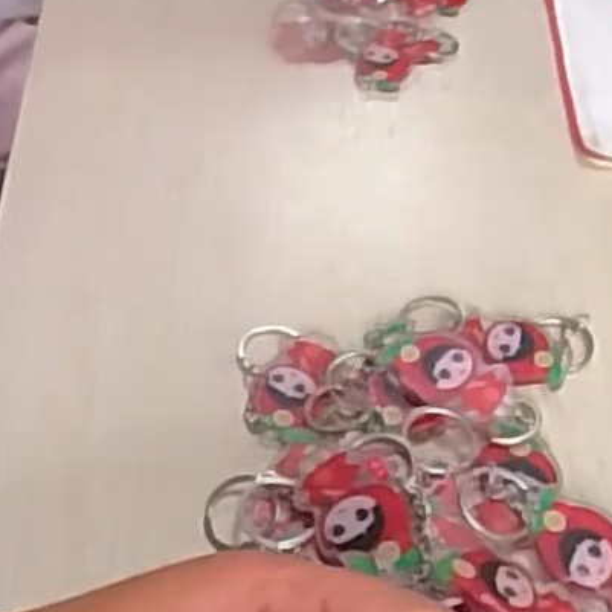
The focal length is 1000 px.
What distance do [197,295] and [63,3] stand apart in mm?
249

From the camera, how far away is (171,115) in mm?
479

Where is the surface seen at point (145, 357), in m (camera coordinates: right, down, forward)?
(-0.061, 0.019, 0.378)

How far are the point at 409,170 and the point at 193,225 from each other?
10.0 cm

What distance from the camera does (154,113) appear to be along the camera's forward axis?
48.1 centimetres

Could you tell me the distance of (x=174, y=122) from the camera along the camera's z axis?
476 millimetres

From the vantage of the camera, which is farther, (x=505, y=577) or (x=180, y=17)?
(x=180, y=17)

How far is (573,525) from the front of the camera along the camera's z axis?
1.039ft

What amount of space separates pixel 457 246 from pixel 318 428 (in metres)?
0.109

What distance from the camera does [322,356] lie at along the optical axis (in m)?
0.365

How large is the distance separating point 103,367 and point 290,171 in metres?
0.130

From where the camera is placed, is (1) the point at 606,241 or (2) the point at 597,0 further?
(2) the point at 597,0

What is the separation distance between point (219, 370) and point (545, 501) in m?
0.123

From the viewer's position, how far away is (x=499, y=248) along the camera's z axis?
409 mm

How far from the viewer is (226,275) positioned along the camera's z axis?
40.3cm

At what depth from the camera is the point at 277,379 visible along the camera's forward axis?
14.08 inches

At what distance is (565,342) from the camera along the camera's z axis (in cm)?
37.1

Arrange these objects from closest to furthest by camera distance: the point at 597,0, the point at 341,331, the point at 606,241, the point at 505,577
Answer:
1. the point at 505,577
2. the point at 341,331
3. the point at 606,241
4. the point at 597,0

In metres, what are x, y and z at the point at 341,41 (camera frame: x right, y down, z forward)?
(0.018, -0.138, 0.510)

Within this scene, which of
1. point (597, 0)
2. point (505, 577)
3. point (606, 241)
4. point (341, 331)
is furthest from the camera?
point (597, 0)

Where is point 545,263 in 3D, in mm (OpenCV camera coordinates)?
(96, -18, 403)

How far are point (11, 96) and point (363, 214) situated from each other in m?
0.476
